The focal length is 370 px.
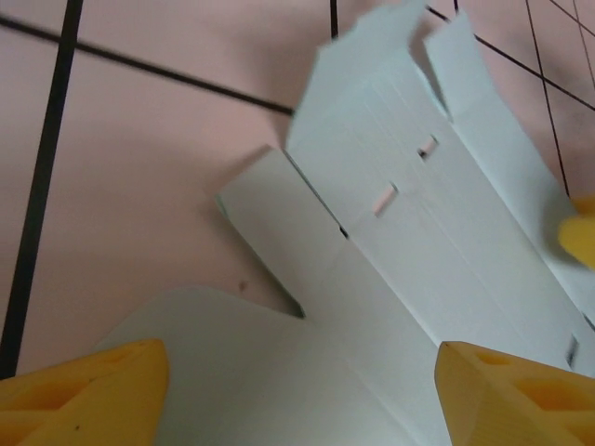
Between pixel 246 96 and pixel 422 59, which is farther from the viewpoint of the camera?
pixel 422 59

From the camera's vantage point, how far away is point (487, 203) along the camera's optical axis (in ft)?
0.651

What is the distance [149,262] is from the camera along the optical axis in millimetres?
105

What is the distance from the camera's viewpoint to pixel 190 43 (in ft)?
0.423

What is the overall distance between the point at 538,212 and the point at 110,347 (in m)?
0.235

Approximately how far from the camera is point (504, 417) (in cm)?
6.6

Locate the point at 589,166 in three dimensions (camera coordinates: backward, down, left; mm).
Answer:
(-287, -46, -232)

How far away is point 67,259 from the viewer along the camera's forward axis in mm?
95

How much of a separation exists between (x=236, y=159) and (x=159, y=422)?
8.3 centimetres

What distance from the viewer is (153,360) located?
0.282 feet

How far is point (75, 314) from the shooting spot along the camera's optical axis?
94 millimetres

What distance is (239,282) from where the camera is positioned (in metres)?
0.118

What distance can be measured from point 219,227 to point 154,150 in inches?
1.22

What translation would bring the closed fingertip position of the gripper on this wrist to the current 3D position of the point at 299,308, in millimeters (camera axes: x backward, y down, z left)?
(-35, -5, 0)

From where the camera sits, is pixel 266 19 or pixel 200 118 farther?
pixel 266 19

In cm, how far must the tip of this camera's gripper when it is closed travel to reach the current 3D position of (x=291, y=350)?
3.0

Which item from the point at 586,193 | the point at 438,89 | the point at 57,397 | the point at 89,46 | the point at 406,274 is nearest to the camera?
the point at 57,397

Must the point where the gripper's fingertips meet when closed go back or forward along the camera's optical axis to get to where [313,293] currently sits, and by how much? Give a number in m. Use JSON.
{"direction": "forward", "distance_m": 0.037}

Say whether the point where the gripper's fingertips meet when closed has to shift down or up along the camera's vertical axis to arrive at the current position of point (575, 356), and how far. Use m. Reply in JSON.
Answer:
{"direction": "down", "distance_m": 0.040}

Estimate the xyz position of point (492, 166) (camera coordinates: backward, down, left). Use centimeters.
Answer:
(-20.6, -3.3, -11.1)

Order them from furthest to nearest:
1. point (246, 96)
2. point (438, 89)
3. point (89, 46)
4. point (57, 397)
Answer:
point (438, 89), point (246, 96), point (89, 46), point (57, 397)

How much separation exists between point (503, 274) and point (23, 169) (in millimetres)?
209

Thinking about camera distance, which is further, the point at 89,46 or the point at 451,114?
the point at 451,114

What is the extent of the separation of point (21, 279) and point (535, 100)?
315mm

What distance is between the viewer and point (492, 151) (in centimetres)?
20.7

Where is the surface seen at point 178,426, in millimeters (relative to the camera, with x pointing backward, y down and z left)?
(-101, 55, 32)

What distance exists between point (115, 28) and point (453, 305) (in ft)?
0.563
